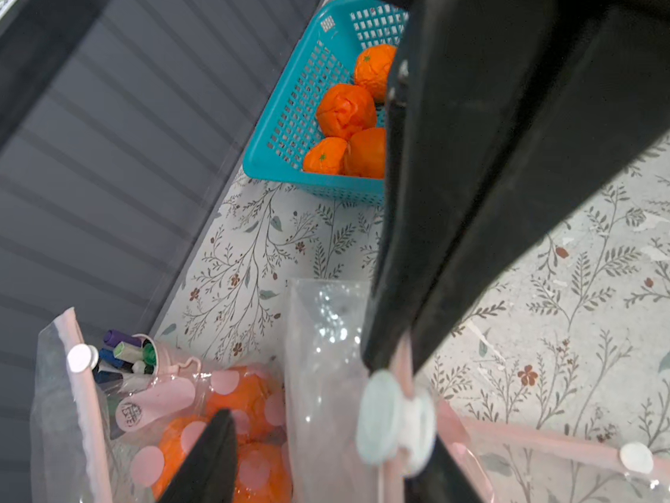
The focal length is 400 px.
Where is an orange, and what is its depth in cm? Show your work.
Location: (347, 113)
Edges: (319, 123), (372, 97)
Span in pixels = √((372 − 319)² + (123 − 97)²) = 59 px
Physical span ≈ 7.2 cm
Depth = focal length × physical span ÷ span in pixels = 400 × 7.2 ÷ 59 = 48.8 cm
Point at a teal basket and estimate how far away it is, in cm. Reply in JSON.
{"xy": [355, 24], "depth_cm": 54.1}
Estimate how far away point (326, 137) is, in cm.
50.3
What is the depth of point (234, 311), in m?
0.518
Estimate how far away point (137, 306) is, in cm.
60.3
